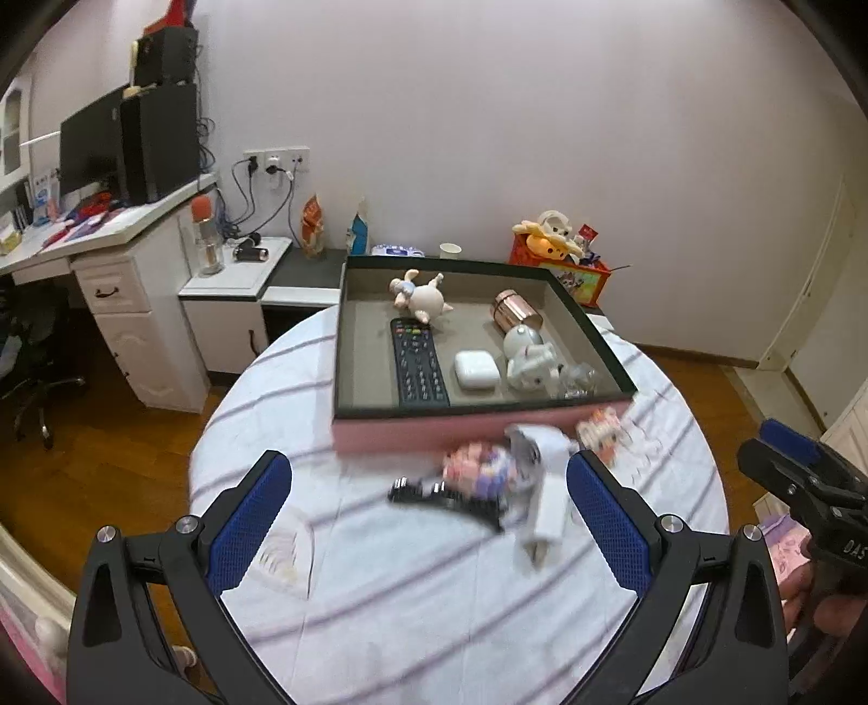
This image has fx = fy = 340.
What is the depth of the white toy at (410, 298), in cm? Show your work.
True size ≈ 5.2 cm
Edge pixels: (394, 303), (439, 290)
Size in the image = √((439 − 394)² + (303 − 290)²) = 47 px
Distance = focal length × true size ÷ size in the image = 340 × 5.2 ÷ 47 = 37.6 cm
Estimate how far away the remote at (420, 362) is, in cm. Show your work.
True size ≈ 4.2 cm
Edge pixels: (396, 365), (438, 360)
Size in the image = √((438 − 396)² + (365 − 360)²) = 42 px
Distance = focal length × true size ÷ size in the image = 340 × 4.2 ÷ 42 = 34.0 cm
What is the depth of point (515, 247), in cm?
116.2
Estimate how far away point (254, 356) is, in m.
1.037
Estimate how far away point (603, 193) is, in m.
1.068
